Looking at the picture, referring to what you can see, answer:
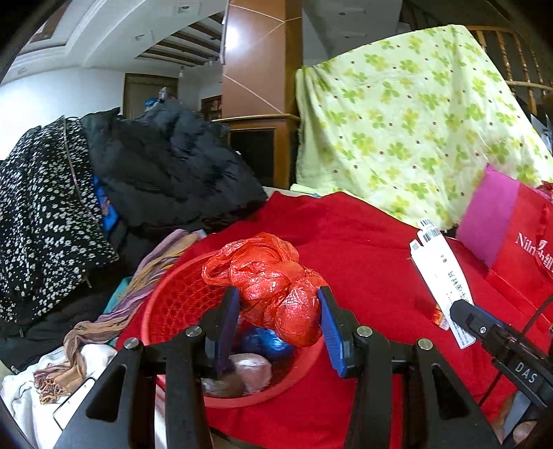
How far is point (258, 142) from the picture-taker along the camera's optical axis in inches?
39.96

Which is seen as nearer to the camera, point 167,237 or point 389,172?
point 167,237

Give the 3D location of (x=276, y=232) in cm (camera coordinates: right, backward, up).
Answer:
(0.1, -65.3, 1.4)

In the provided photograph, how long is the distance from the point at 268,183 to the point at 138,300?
2.933 feet

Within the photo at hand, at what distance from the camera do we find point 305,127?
1.053 m

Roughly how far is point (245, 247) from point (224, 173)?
0.483 meters

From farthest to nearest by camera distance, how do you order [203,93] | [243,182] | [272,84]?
1. [203,93]
2. [272,84]
3. [243,182]

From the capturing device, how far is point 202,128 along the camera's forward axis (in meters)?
0.555

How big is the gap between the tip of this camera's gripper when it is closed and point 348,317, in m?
0.055

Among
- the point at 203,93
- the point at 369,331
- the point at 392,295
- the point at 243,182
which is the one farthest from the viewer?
the point at 203,93

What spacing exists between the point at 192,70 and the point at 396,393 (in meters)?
5.844

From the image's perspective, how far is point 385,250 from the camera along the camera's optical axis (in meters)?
0.610

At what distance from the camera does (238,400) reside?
0.507 feet

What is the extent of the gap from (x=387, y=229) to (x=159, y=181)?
77.0 centimetres

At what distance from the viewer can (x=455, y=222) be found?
792mm

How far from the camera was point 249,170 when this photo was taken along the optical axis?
0.611 m

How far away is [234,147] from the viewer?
3.518 ft

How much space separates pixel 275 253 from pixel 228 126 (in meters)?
1.043

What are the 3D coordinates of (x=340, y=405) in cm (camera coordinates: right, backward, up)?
(9.4, -22.7, -24.4)

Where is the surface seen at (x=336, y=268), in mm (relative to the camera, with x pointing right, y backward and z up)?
(155, -528, -79)

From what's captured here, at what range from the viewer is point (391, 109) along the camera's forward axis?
852 mm

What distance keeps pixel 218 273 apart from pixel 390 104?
1.204 m

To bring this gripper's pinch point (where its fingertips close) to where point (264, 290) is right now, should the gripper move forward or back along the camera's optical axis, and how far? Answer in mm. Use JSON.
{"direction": "back", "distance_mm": 20}

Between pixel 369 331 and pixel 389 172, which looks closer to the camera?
pixel 369 331

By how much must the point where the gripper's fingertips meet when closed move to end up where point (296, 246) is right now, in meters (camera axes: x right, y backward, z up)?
(0.061, -0.496, 0.009)

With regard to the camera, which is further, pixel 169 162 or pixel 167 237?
pixel 169 162

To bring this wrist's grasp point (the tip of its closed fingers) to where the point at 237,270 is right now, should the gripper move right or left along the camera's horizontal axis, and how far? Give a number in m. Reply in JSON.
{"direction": "left", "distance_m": 0.022}
